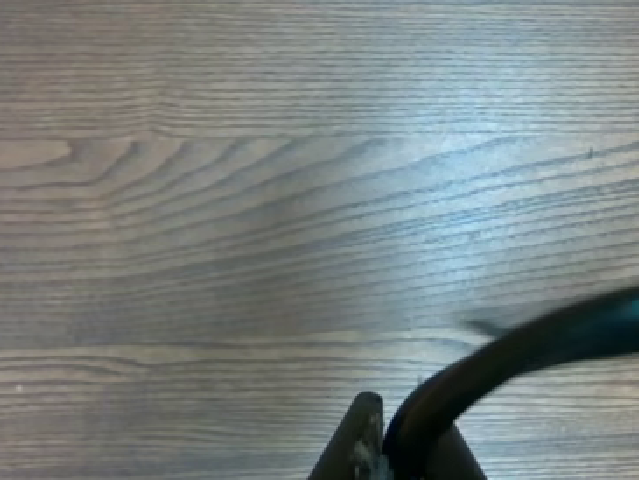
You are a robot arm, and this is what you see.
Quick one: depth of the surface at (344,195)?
0.351 meters
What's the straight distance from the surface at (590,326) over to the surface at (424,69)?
0.194 meters
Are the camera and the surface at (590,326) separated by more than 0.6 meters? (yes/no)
no
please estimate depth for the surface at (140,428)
0.366 meters
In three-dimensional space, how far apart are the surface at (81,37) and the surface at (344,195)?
0.181 meters
